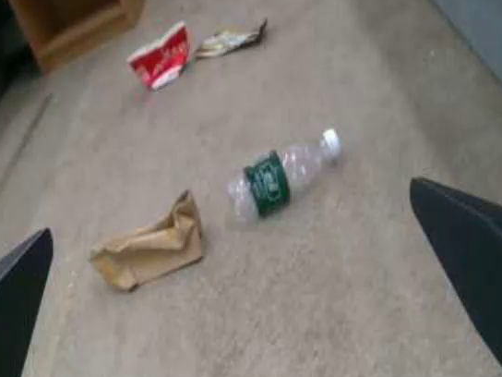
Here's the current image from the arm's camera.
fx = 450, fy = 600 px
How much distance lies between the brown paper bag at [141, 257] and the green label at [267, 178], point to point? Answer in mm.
206
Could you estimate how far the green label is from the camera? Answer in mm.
646
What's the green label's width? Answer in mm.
51
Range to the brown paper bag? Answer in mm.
678
